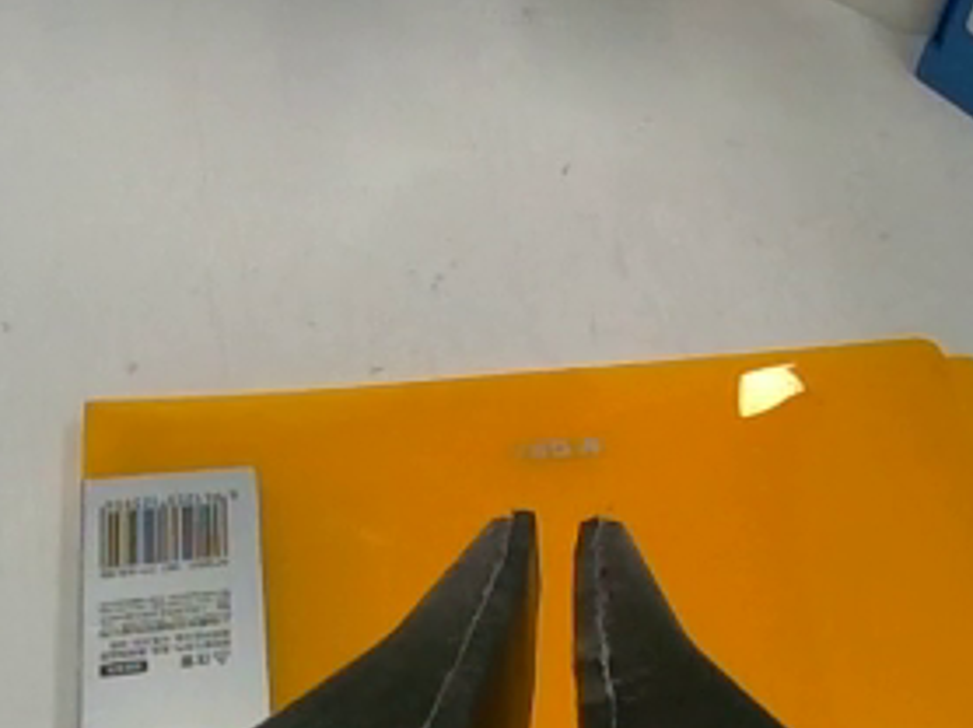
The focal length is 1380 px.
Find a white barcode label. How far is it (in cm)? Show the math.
Position in the image: (173, 540)
Endpoints: (85, 616), (259, 607)
Apparent span = √((259 - 85)² + (616 - 607)²) = 174 px
Actual span ≈ 4.1 cm
Depth = focal length × actual span / apparent span = 1380 × 4.1 / 174 = 32.5 cm
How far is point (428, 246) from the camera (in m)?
0.403
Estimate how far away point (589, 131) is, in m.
0.430
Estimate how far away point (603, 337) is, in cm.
39.2
